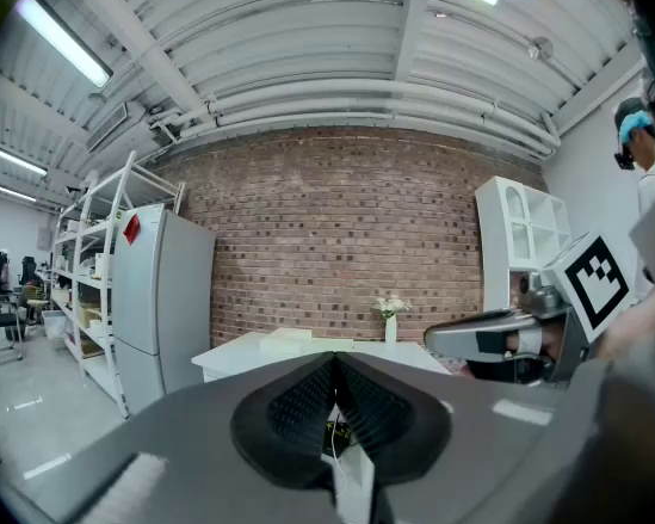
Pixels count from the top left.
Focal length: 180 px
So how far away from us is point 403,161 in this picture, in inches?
Around 53.3 in
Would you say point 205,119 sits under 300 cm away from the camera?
Yes
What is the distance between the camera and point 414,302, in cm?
Around 120.6 cm
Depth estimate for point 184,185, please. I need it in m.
Around 1.449 m
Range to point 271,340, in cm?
Around 95.0 cm
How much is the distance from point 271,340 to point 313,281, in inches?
Around 20.1 in
